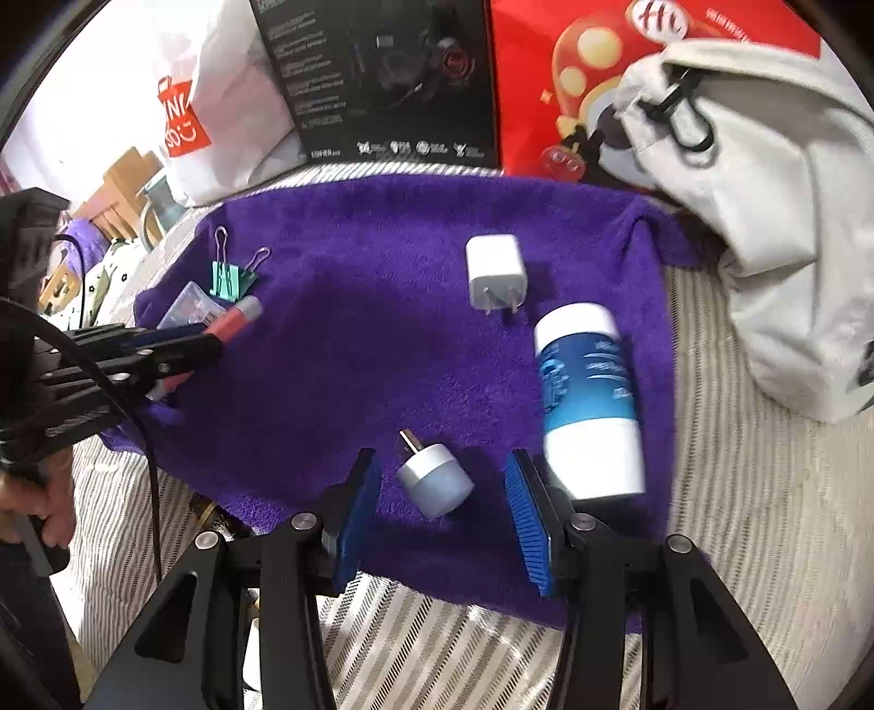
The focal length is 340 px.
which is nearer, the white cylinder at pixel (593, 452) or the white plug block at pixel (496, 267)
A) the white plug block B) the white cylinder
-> B
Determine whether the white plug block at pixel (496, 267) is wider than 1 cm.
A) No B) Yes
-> B
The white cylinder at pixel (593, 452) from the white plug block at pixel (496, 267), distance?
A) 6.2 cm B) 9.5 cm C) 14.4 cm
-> B
